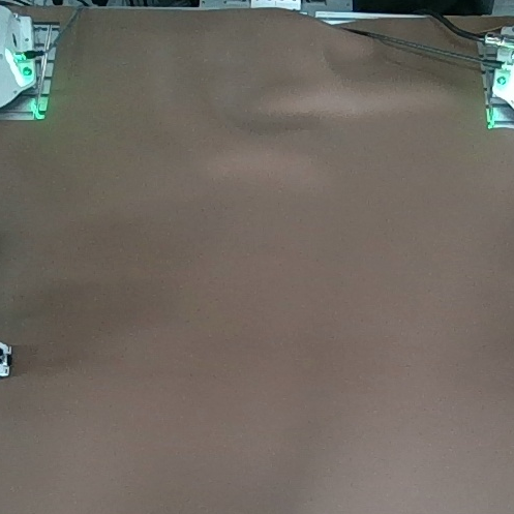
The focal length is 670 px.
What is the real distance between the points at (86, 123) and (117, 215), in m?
0.205
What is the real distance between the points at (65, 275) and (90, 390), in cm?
21.1
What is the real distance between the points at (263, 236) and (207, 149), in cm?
19.8
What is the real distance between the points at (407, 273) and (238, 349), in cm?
31.8
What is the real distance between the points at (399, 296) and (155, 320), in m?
0.412
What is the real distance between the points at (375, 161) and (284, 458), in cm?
56.1
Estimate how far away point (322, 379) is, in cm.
108.8
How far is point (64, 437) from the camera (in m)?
1.058
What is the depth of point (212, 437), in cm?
106.1
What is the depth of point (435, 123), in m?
1.244
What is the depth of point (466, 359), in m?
1.101
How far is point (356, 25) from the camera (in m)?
1.291
